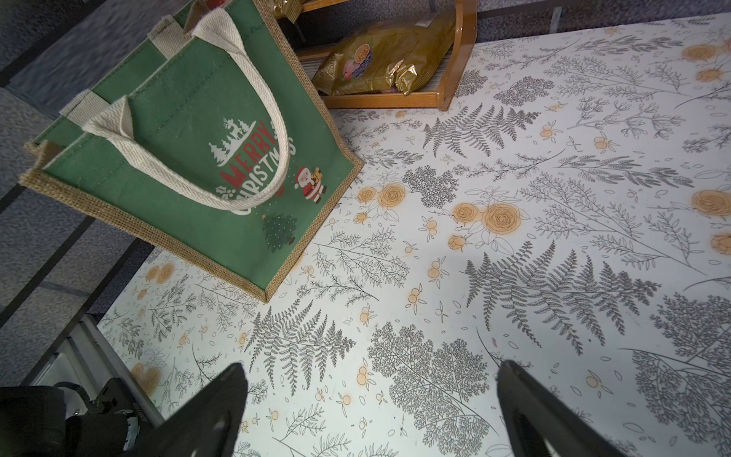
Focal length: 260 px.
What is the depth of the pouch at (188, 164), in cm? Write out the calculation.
Real size ≈ 24.6 cm
Opposite edges: (138, 237), (281, 31)
Size in pixels = √((281 − 138)² + (237 − 31)²) = 251 px
Distance = focal length × real size ÷ size in pixels = 260 × 24.6 ÷ 251 = 25.5 cm
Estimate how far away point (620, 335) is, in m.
0.215
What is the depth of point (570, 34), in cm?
39.1
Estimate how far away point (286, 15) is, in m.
0.395
